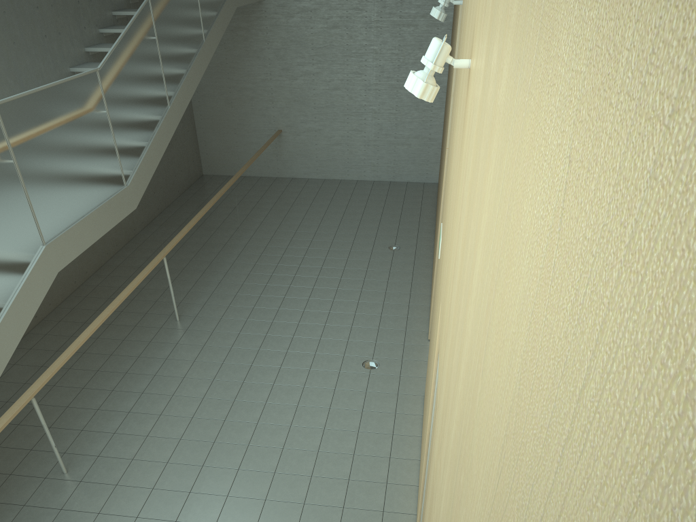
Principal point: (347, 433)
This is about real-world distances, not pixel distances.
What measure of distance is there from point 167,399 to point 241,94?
24.9ft

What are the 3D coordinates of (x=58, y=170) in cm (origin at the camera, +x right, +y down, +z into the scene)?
(-238, -216, 475)

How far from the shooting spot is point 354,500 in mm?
4722

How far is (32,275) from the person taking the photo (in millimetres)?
4512

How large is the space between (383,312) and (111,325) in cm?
330

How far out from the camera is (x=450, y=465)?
129cm

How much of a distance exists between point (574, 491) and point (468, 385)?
2.32 feet

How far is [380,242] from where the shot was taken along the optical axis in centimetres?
886

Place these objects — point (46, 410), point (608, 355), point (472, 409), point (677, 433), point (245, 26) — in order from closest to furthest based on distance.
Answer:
point (677, 433) < point (608, 355) < point (472, 409) < point (46, 410) < point (245, 26)

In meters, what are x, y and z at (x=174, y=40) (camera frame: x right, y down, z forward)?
(-1.98, -4.49, 6.59)

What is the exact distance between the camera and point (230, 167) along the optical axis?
1146 cm

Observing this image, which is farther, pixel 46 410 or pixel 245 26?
pixel 245 26

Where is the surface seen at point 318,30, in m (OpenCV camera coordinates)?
(-0.50, -6.86, 9.81)

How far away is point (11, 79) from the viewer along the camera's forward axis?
623 centimetres

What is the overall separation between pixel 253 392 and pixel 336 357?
1063 millimetres

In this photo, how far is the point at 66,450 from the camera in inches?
206

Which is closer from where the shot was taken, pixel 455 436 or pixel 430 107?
pixel 455 436

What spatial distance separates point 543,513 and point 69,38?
910 centimetres

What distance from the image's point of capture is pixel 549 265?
0.43 m

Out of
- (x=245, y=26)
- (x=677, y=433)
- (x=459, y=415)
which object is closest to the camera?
(x=677, y=433)

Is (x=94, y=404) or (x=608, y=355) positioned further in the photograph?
(x=94, y=404)

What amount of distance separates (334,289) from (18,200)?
4038 mm

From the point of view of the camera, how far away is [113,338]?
6.73 m
